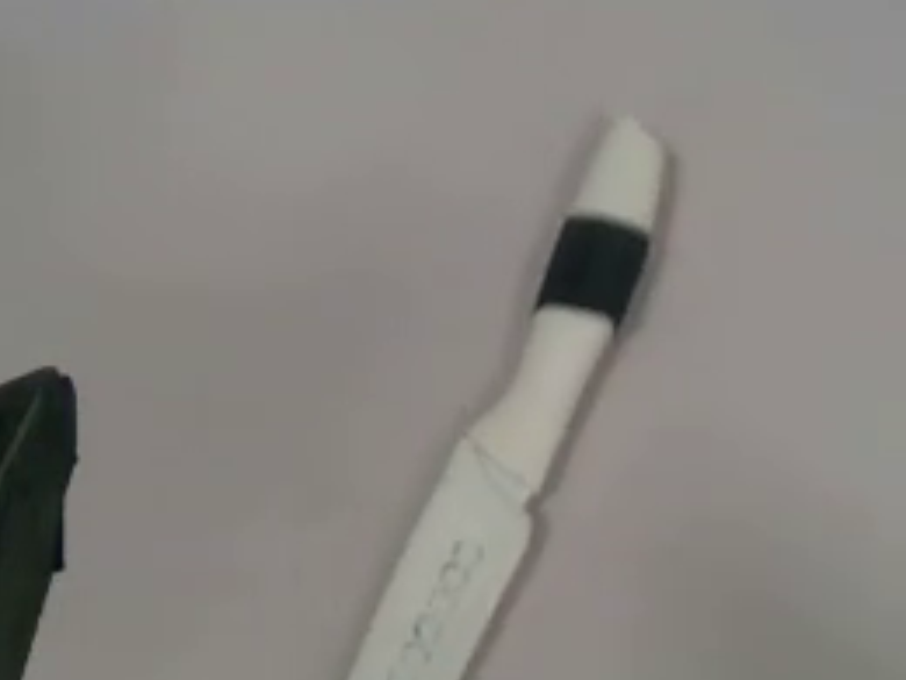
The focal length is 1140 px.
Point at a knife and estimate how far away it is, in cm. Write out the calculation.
Location: (496, 496)
Edges: (436, 484), (533, 531)
Span in the image = sqrt((533 - 436)**2 + (531 - 484)**2) = 108 px
Real span ~ 3.0 cm
Distance = focal length * real span / span in the image = 1140 * 3.0 / 108 = 31.7 cm
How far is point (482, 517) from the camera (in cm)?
30.9
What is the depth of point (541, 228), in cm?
33.3
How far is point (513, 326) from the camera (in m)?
0.328
